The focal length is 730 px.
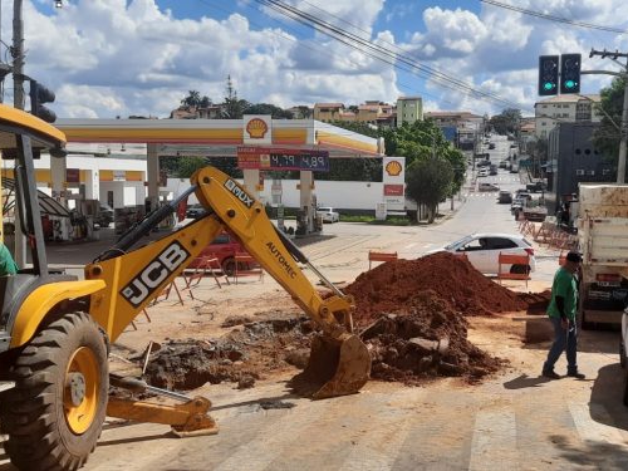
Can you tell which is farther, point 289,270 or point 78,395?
point 289,270

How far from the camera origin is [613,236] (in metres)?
13.6

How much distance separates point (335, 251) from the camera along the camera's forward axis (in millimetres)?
35533

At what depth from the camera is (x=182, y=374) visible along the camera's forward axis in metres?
9.69

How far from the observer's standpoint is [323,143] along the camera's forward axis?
36.0 meters

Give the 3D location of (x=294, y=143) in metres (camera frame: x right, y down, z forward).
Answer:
(-0.90, -4.32, 34.53)

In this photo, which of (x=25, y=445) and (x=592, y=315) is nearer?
(x=25, y=445)

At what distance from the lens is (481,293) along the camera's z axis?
1648cm

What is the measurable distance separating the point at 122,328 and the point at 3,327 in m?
2.30

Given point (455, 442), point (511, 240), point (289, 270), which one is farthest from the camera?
point (511, 240)

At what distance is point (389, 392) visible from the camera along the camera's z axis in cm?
904

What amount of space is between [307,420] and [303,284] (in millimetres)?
1636

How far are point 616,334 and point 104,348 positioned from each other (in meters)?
10.6

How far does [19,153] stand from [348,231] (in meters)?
46.4

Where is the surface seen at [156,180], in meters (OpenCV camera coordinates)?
(-9.18, -3.23, 43.31)

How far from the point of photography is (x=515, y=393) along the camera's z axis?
29.6 ft

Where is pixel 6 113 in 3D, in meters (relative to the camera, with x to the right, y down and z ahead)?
(-2.31, -0.92, 5.66)

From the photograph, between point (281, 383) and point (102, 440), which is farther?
point (281, 383)

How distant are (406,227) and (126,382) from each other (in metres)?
53.0

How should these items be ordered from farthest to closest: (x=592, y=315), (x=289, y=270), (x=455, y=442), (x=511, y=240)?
1. (x=511, y=240)
2. (x=592, y=315)
3. (x=289, y=270)
4. (x=455, y=442)

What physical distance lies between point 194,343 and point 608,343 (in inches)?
287

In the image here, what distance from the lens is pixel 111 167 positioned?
61758mm

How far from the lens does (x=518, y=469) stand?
616 cm
